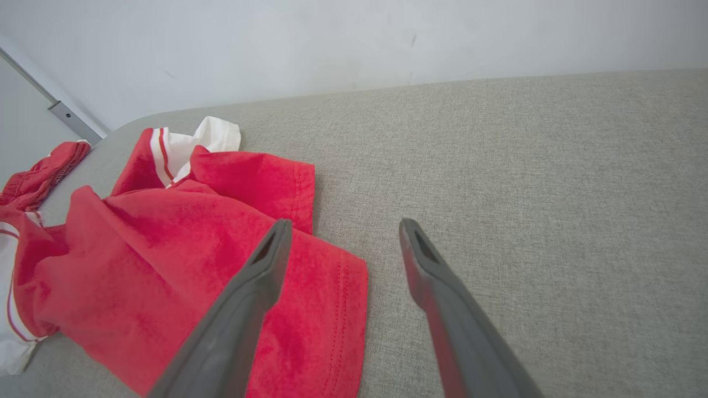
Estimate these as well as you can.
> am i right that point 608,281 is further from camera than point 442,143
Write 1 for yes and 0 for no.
0
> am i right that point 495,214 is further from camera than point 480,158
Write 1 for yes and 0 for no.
0
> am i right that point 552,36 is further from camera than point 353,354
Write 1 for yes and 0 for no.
1
